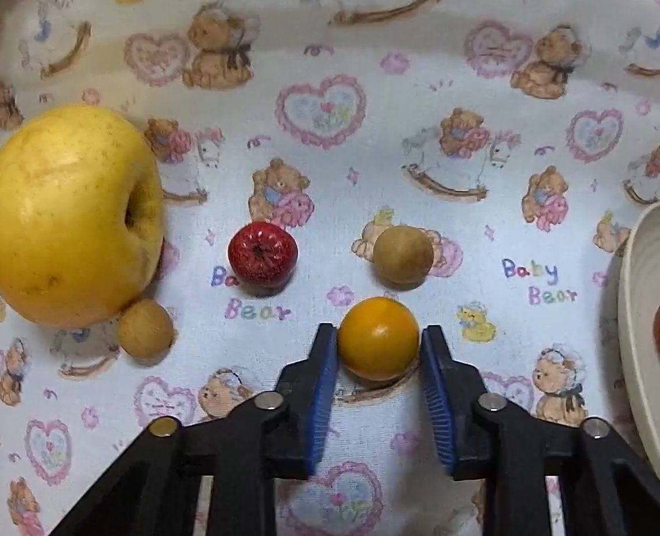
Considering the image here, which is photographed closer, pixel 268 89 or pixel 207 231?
pixel 268 89

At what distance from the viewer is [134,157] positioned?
112 mm

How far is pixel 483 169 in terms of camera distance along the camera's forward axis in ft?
0.484

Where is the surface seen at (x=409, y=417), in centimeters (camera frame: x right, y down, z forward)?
(2.8, 5.5, 11.8)

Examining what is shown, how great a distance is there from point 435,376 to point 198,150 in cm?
13.2

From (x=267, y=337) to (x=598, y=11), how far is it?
7.43 inches

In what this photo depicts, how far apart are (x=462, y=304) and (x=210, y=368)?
0.351 feet

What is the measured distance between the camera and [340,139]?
141 millimetres

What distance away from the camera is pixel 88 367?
0.427ft

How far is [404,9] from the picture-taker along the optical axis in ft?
0.307

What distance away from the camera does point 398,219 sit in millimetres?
158

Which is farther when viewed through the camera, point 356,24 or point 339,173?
point 339,173

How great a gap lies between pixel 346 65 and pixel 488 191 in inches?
3.52

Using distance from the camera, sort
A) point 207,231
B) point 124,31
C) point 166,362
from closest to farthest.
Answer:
point 124,31 → point 166,362 → point 207,231

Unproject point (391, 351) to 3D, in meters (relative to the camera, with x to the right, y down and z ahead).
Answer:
(0.019, 0.027, 0.109)

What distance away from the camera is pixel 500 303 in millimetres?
140

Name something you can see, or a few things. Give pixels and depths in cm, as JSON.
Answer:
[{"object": "bear-print cloth", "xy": [377, 50], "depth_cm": 10.8}]

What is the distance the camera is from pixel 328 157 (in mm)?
147
